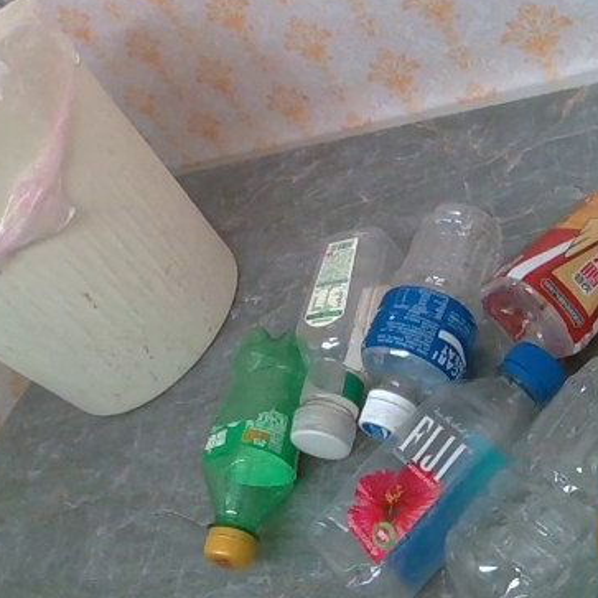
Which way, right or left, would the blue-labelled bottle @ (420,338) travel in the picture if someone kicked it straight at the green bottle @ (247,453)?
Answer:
left
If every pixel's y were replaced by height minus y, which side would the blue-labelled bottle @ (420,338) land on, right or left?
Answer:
right
